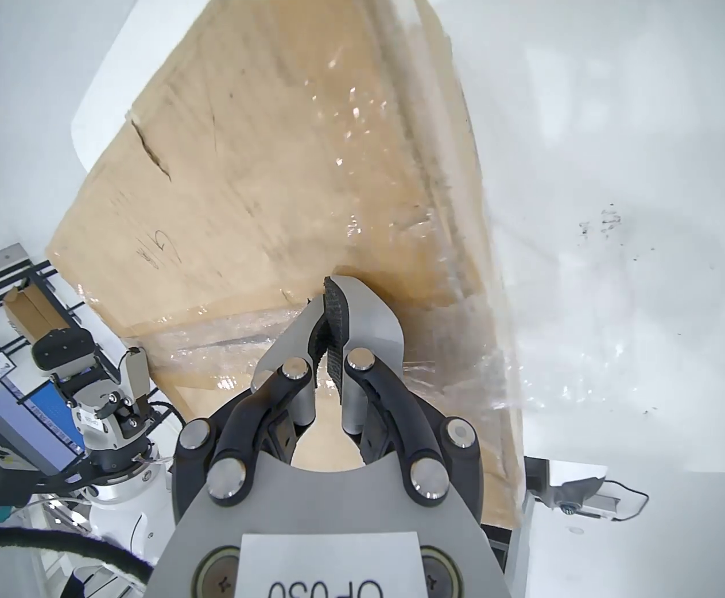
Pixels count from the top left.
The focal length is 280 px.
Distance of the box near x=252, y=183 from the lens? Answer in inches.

4.4 inches.

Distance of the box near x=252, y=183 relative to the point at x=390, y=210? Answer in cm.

6.1 centimeters.

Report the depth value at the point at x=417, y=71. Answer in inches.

2.9 inches.

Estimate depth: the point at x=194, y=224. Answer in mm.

136 millimeters.

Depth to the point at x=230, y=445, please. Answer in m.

0.062 meters.

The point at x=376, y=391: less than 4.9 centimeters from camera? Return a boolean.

False

